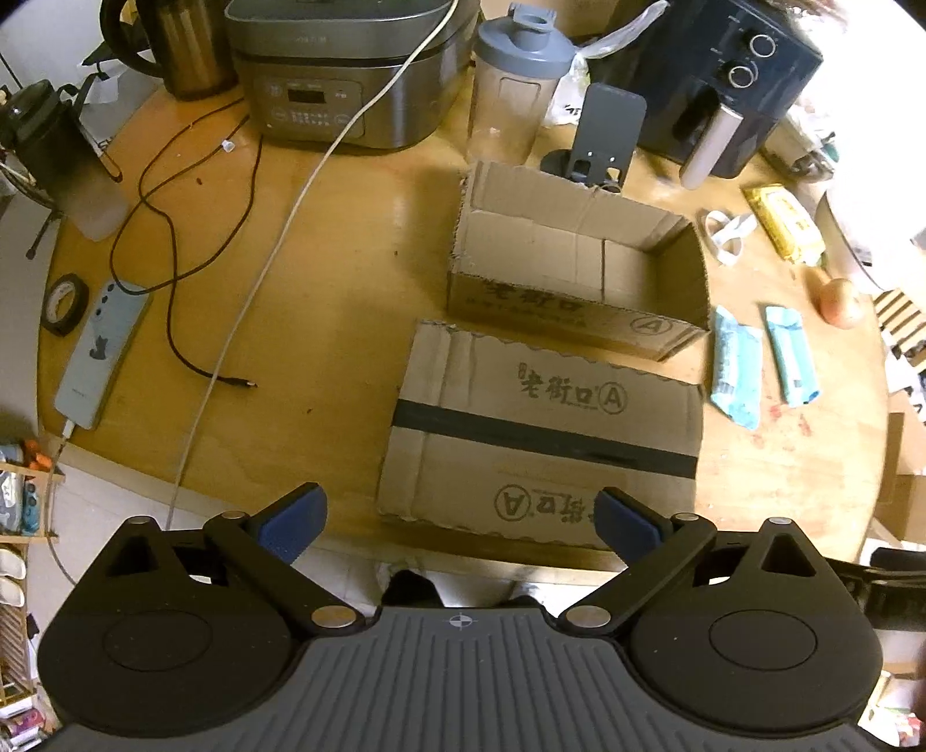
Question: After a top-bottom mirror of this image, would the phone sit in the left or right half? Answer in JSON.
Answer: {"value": "left"}

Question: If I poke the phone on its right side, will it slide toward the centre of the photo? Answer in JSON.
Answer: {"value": "no"}

